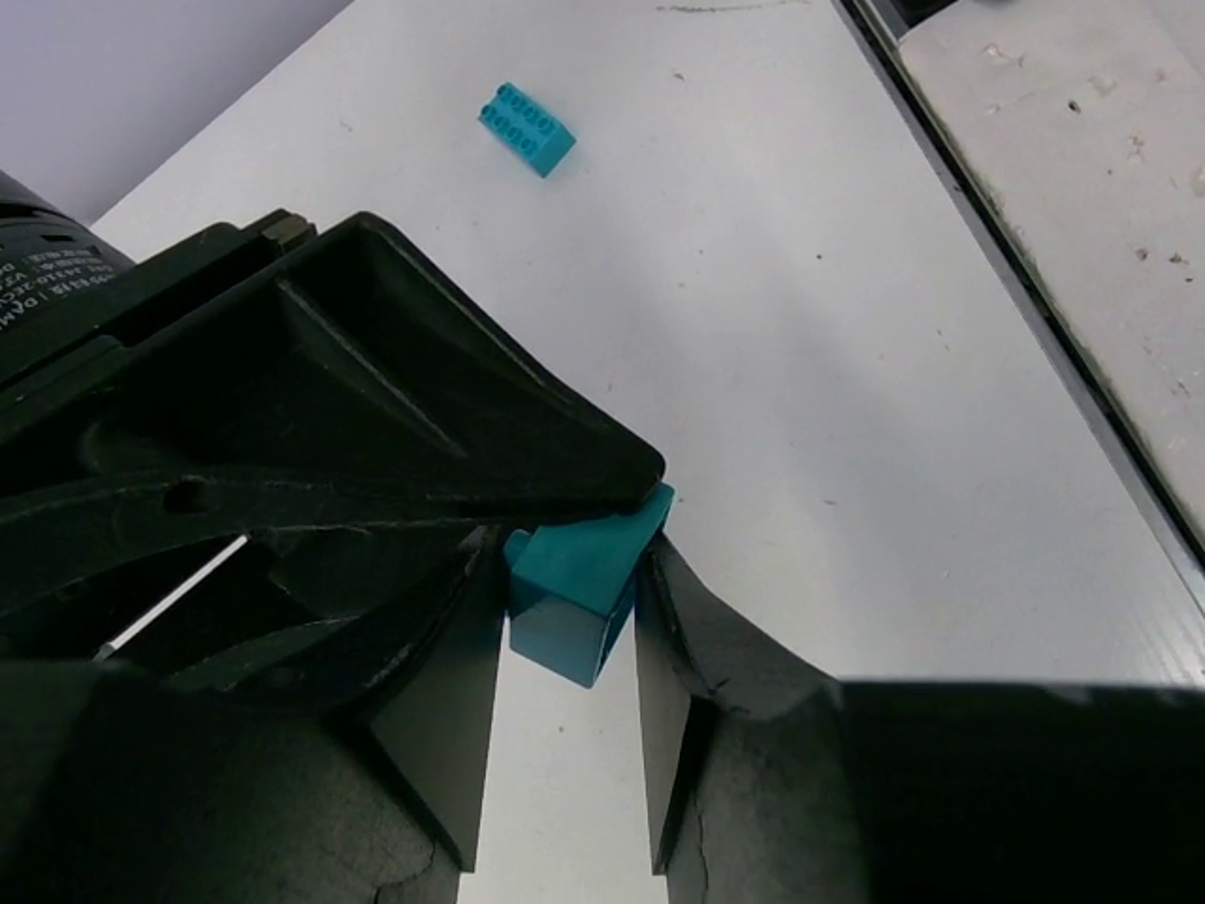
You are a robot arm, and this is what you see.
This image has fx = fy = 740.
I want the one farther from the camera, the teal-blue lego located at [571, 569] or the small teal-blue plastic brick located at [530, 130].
The small teal-blue plastic brick, I'd say.

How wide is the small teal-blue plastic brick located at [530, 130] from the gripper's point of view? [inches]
Best guess: 1.2in.

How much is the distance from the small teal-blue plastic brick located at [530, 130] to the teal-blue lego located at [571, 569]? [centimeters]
approx 40.0cm

